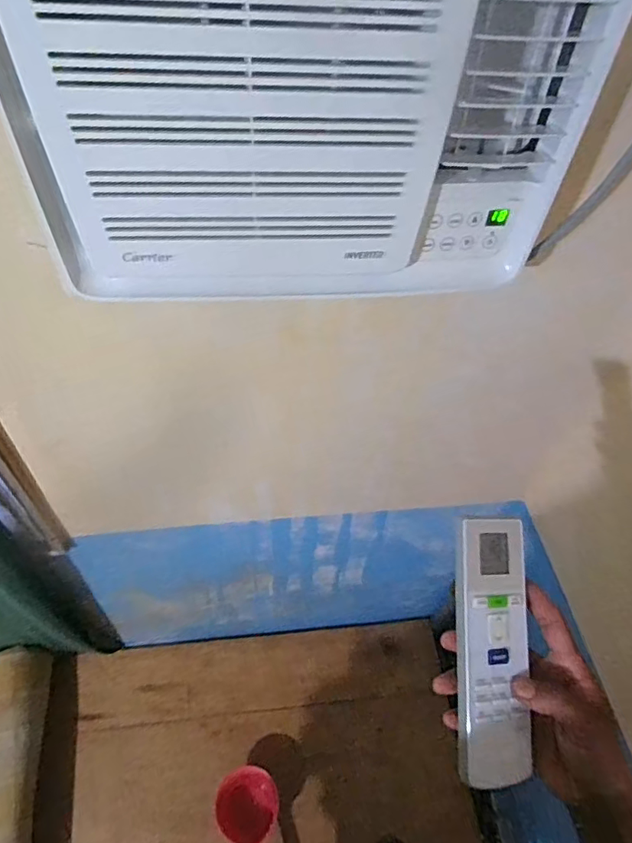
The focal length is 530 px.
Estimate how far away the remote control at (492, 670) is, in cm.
39.5
